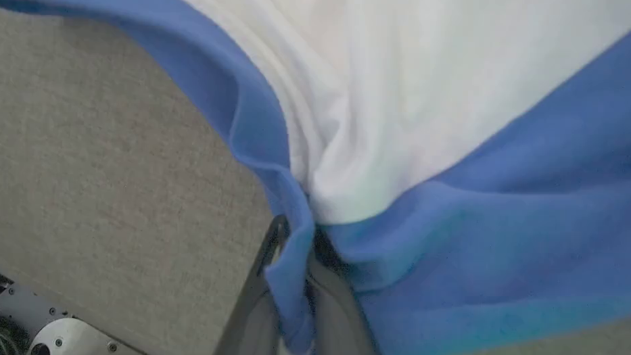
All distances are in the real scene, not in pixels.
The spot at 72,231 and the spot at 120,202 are 28 mm apart.
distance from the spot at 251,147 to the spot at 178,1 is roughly 51 mm
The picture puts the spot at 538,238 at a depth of 95 mm.
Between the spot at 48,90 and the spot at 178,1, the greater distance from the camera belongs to the spot at 48,90.
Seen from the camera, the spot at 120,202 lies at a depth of 128 mm.
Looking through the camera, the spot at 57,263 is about 137 mm away.
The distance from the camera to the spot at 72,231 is 133 mm.
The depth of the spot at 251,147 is 101 mm.
